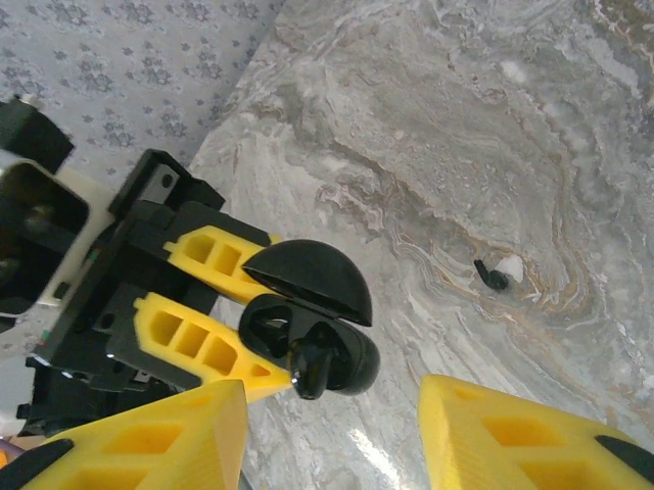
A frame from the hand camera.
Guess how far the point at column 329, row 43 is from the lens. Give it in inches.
Maybe 20.8 inches.
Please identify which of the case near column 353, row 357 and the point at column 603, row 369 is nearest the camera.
The case near column 353, row 357 is nearer.
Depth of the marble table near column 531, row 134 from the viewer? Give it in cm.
Maybe 32.0 centimeters.
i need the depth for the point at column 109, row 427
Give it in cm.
Maybe 6.8 centimeters.
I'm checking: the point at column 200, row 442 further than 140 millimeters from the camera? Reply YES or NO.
NO.
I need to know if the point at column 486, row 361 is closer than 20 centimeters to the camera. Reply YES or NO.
NO.
